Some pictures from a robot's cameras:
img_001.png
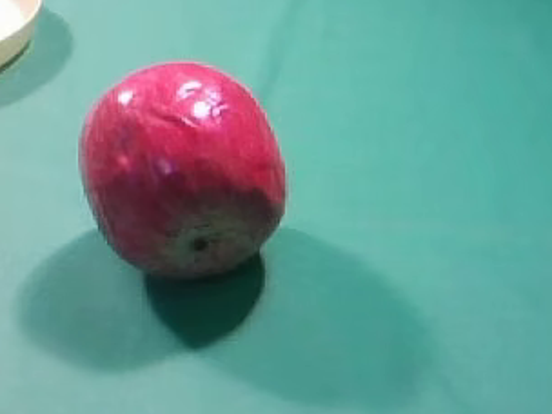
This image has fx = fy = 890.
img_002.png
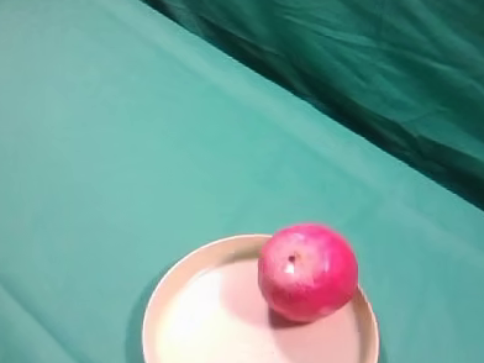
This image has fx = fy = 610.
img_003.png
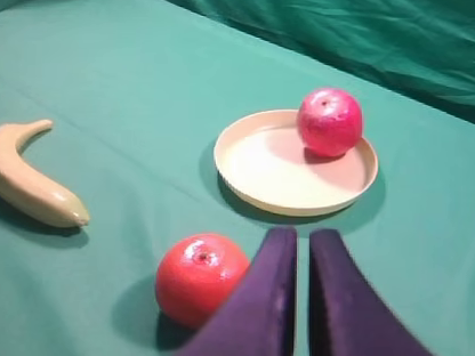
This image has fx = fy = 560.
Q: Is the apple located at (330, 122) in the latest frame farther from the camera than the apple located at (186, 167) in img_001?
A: yes
